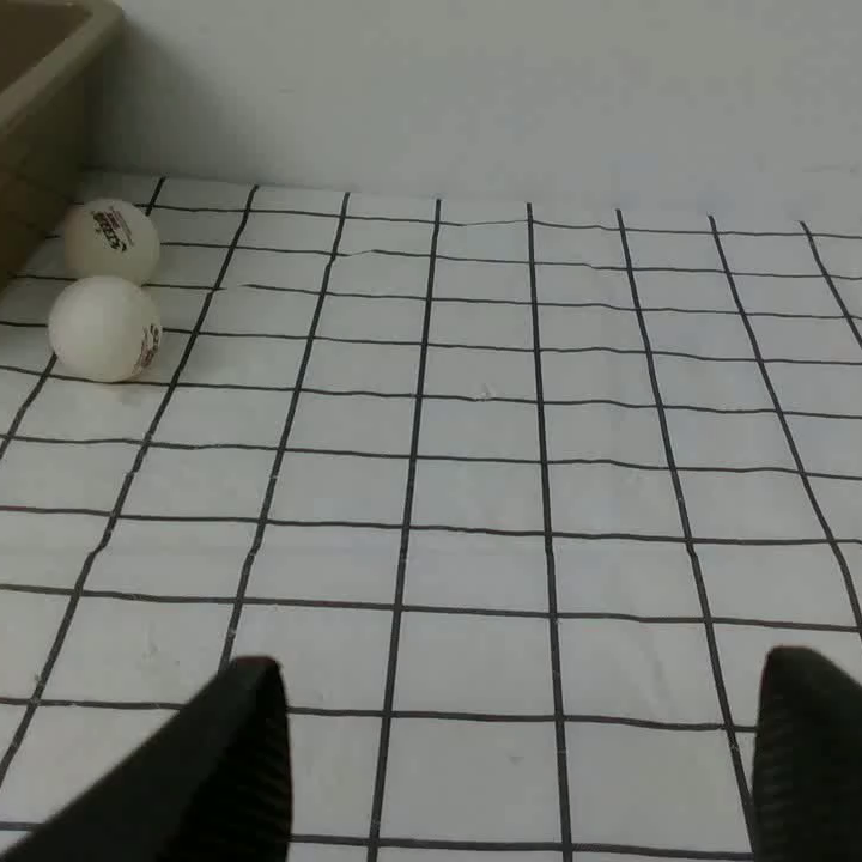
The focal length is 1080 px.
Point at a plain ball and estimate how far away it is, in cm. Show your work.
Pixel: (102, 321)
Opposite edges: (104, 275), (104, 381)
Size in pixels = 381 - 275 = 106 px
Actual size ≈ 4.0 cm
Distance = focal length × actual size / size in pixels = 1080 × 4.0 / 106 = 40.8 cm
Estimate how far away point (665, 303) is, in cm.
51.4
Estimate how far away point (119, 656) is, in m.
0.319
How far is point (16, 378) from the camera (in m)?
0.425
